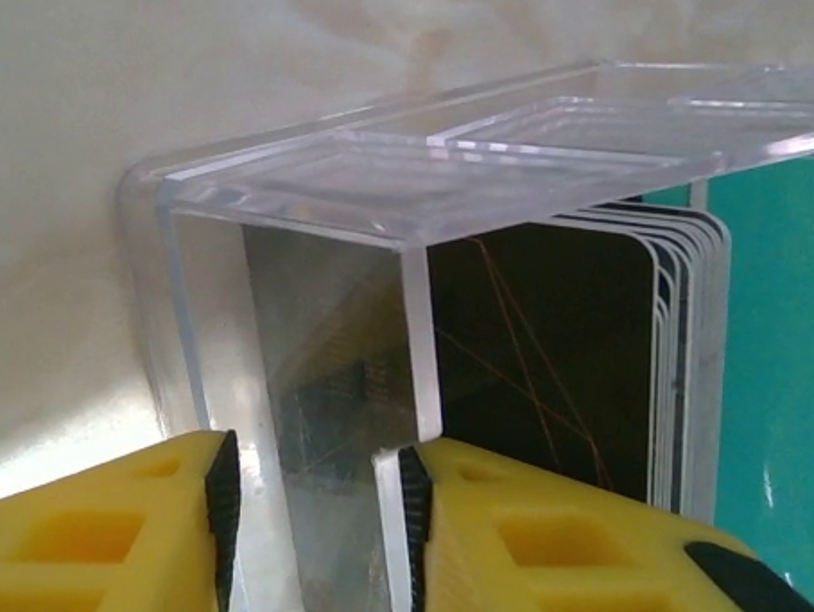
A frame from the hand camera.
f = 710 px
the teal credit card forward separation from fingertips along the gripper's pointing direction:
1.6 centimetres
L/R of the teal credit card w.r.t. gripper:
right
